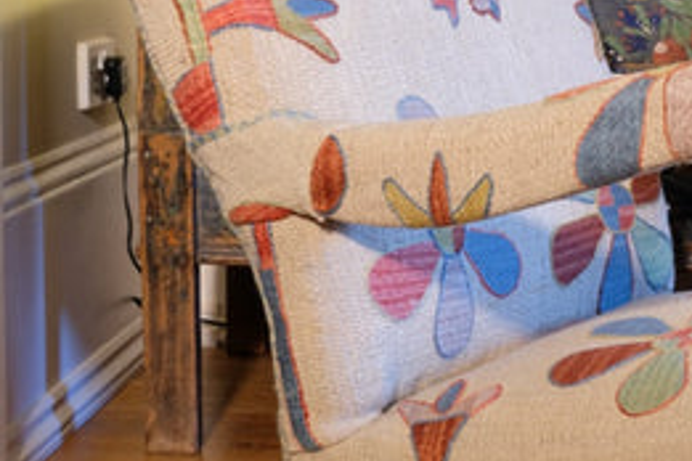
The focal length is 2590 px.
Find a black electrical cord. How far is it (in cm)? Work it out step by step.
Location: (125, 144)
Opposite edges: (112, 59), (139, 271)
Size in the image = √((139 − 112)² + (271 − 59)²) = 214 px
Physical size ≈ 26.7 cm
Depth = focal length × physical size ÷ size in the image = 2590 × 26.7 ÷ 214 = 323.1 cm
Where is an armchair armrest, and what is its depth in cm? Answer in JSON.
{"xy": [536, 141], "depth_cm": 200.0}
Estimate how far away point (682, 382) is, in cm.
203.9
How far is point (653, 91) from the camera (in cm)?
195.3
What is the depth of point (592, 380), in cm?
209.9
